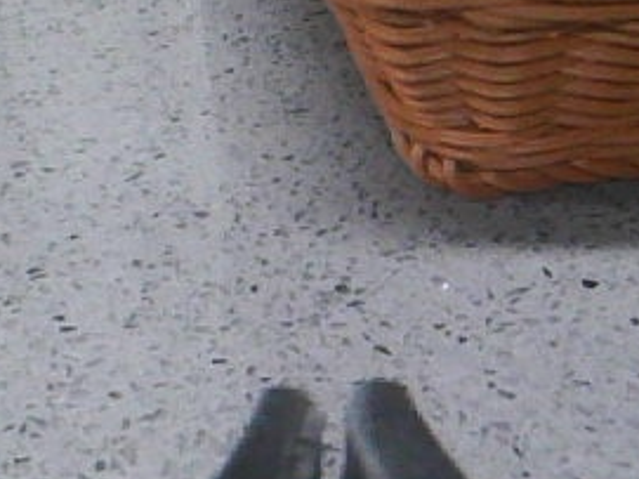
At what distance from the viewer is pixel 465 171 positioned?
0.22m

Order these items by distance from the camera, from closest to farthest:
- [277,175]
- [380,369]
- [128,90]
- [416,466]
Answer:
[416,466] < [380,369] < [277,175] < [128,90]

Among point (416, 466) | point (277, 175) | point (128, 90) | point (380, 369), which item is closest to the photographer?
point (416, 466)

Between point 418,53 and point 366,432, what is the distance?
107 millimetres

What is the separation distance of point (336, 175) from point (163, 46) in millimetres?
67

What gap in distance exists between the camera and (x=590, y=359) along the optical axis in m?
0.19

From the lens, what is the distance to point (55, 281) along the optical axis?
20.4 cm

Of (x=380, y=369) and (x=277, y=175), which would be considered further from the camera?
(x=277, y=175)

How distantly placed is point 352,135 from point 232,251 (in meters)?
0.05

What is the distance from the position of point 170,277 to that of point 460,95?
6.1 cm

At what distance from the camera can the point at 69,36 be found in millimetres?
278

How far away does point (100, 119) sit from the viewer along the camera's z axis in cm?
24.8

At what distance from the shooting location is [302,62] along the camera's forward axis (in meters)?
0.27

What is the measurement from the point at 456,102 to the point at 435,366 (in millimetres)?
48

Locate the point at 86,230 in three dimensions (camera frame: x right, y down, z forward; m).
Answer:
(-0.043, -0.002, 0.217)

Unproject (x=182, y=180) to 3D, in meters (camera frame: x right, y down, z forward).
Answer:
(-0.027, -0.012, 0.230)

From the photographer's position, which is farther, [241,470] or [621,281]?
[621,281]

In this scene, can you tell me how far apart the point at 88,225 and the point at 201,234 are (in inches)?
0.84

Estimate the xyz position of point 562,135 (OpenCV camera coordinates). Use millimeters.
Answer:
(45, -19, 213)

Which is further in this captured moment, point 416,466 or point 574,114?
point 574,114

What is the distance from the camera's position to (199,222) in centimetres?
21.9

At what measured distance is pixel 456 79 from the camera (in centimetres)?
20.1

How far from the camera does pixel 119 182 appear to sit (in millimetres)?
230
